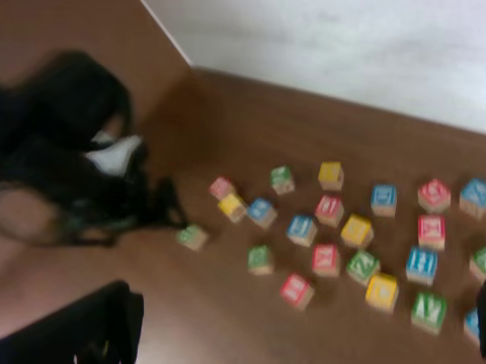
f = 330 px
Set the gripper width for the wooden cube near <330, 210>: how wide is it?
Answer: About 1.6 inches
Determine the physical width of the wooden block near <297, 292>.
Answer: About 1.6 inches
